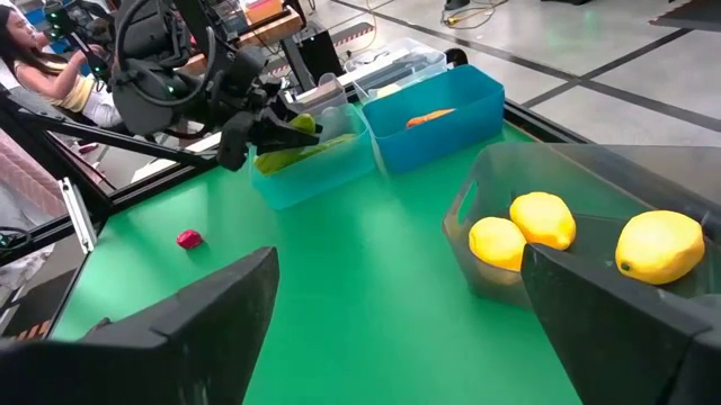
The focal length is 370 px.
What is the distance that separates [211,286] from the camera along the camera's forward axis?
80 mm

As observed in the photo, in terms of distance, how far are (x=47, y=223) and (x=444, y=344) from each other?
1000mm

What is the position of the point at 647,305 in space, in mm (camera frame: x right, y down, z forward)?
(52, 19, 67)

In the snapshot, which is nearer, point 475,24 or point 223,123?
point 223,123

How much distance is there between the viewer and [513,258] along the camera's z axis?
31.4 cm

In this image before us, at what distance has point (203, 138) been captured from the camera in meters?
0.913

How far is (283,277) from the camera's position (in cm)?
45.8

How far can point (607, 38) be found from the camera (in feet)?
8.147

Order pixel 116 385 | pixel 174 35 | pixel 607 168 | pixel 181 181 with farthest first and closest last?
pixel 181 181 > pixel 174 35 > pixel 607 168 > pixel 116 385

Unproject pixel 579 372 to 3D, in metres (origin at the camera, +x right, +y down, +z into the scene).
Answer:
(0.049, 0.038, 0.082)

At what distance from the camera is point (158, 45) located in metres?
0.418

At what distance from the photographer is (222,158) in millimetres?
422

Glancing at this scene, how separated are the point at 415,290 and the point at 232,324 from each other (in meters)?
0.316

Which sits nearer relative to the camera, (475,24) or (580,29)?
(580,29)

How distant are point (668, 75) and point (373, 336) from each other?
2446 millimetres

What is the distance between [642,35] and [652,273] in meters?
2.858

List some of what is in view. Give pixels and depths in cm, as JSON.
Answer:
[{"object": "grey translucent tub", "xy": [495, 192], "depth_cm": 40.0}]

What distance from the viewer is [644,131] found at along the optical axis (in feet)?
5.632
